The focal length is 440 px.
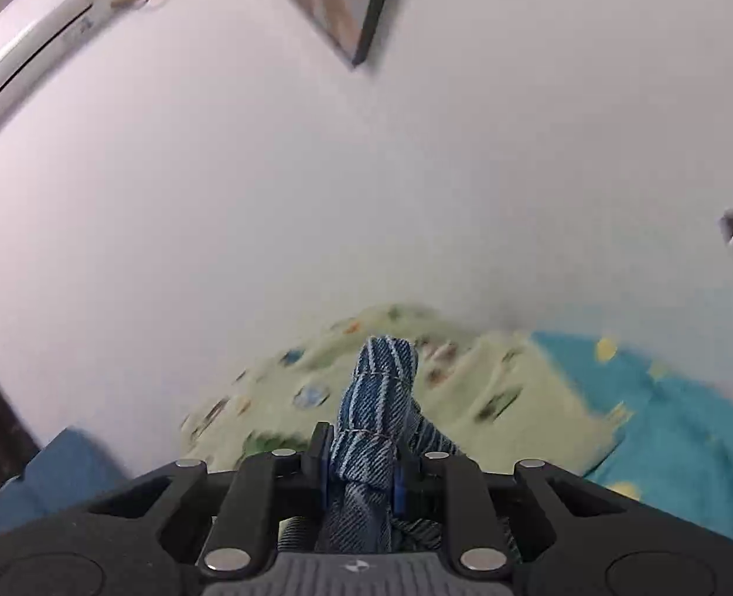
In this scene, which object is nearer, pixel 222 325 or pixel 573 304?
pixel 573 304

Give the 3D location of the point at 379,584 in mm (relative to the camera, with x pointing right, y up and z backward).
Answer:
(2, -39, -50)

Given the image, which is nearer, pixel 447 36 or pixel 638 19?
pixel 638 19

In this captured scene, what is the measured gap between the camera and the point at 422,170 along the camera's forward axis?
3.442ft

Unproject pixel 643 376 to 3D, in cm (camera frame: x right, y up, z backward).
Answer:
(44.0, -11.7, -58.4)

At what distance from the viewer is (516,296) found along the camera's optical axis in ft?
3.39

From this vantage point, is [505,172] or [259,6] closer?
[505,172]

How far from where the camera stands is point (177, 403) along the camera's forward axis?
1166 mm

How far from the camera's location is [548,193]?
63.5 cm

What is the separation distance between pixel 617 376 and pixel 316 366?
65.0cm

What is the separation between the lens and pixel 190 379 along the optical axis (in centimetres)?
116.7

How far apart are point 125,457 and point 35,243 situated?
2.428 feet

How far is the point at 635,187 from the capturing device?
0.44 m

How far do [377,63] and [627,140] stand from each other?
594 mm

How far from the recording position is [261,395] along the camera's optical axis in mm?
904

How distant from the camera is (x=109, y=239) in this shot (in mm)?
1112

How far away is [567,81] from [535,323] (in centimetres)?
70.7
